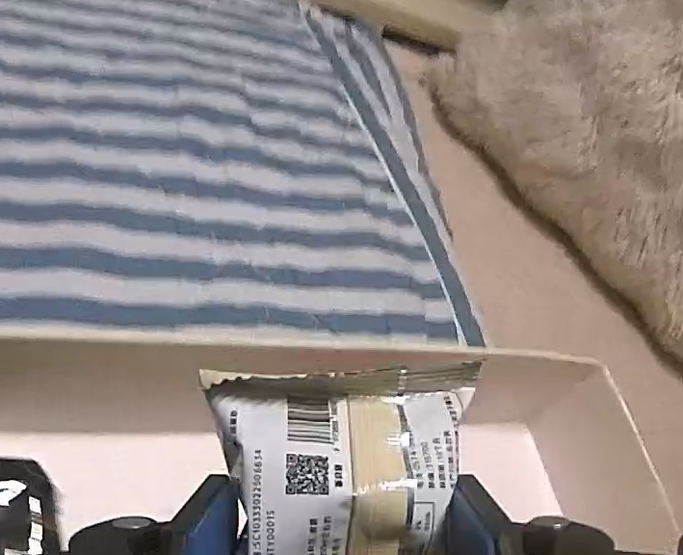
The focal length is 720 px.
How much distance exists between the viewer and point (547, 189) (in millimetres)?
448

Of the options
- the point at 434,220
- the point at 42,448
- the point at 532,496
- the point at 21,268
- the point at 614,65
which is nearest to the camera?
the point at 42,448

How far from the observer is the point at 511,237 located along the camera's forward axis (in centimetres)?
44.5

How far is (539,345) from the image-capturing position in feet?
1.292

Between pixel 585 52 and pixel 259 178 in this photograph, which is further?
pixel 585 52

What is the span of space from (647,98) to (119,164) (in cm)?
30.4

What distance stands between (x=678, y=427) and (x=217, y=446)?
1.036 ft

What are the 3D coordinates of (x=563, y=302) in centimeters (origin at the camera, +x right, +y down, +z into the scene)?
(13.7, 1.4, 43.2)

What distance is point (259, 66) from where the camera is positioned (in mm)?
381

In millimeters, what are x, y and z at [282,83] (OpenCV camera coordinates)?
(-32, -105, 380)

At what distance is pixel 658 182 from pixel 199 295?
0.964 ft

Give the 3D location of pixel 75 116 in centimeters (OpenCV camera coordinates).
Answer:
(-11.5, -7.1, 29.4)

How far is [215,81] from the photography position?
348 millimetres

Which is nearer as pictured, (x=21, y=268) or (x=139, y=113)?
(x=21, y=268)

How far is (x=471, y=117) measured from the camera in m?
0.467

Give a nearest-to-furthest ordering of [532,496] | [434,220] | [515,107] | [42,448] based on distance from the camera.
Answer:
[42,448] → [532,496] → [434,220] → [515,107]

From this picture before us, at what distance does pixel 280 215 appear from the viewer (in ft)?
1.051

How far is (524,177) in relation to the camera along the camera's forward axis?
0.457m

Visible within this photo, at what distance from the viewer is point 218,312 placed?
0.897 feet

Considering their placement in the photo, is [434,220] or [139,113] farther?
[434,220]

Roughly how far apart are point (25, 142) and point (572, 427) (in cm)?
26.6

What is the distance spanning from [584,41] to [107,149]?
0.964 feet
